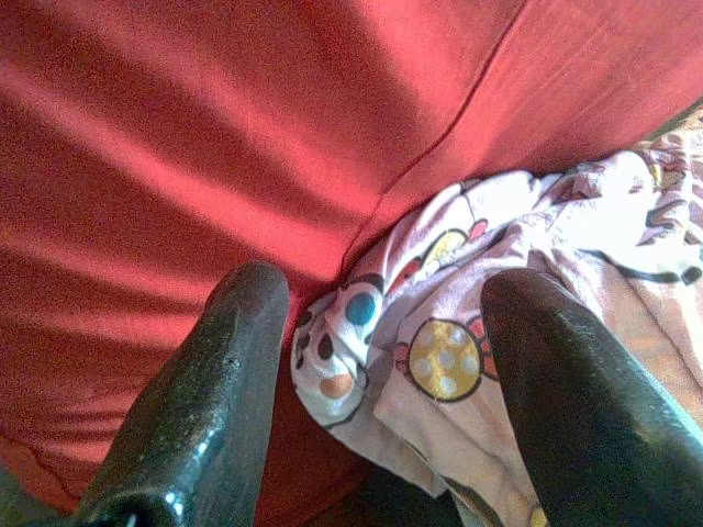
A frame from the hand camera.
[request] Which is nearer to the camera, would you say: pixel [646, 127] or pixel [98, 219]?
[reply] pixel [98, 219]
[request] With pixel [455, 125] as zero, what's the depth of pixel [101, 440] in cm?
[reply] 7.7 centimetres
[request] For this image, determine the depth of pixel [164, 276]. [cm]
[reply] 20.9 centimetres
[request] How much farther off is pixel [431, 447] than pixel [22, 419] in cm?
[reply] 9.7 centimetres
